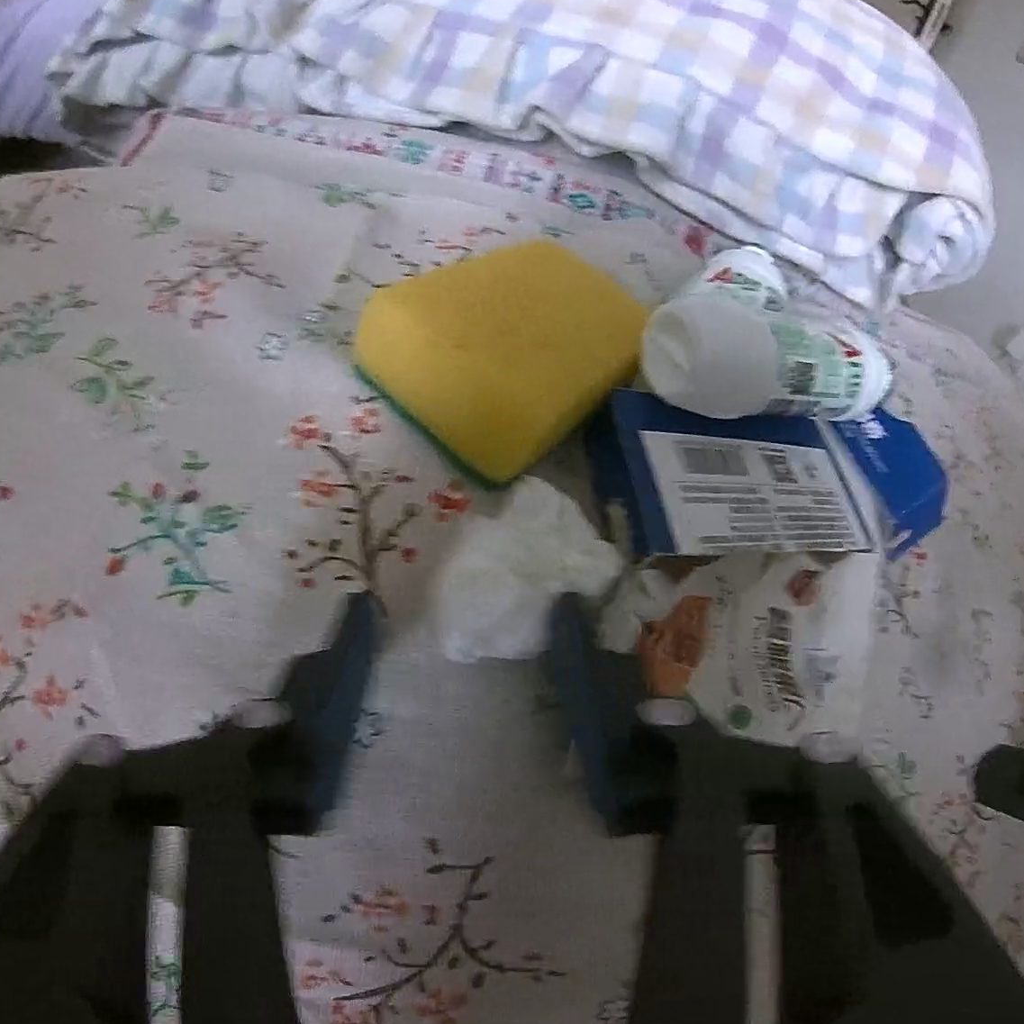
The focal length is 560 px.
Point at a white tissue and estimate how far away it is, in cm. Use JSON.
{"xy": [539, 549], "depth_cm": 12.3}
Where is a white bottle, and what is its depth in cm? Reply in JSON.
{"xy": [720, 349], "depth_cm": 13.3}
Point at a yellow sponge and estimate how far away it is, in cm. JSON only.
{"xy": [494, 349], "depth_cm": 13.9}
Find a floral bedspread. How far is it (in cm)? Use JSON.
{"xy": [130, 480], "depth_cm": 12.9}
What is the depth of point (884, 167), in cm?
18.9
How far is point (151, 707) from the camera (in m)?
0.100
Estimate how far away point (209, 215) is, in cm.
19.3
